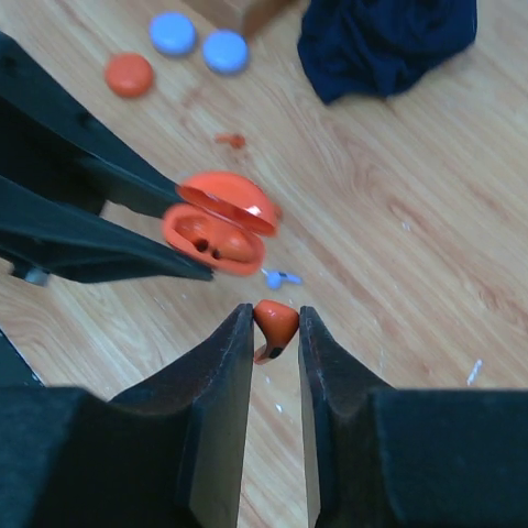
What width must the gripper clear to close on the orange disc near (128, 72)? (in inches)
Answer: A grasp on the orange disc near (128, 72) requires a jaw opening of about 1.9 inches.
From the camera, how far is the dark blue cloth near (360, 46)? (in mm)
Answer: The z-distance from the camera to the dark blue cloth near (360, 46) is 446 millimeters.
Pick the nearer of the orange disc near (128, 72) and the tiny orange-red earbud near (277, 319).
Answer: Depth-wise, of the orange disc near (128, 72) and the tiny orange-red earbud near (277, 319), the nearer is the tiny orange-red earbud.
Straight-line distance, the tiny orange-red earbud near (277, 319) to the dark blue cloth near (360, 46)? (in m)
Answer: The tiny orange-red earbud near (277, 319) and the dark blue cloth near (360, 46) sit about 0.398 meters from each other.
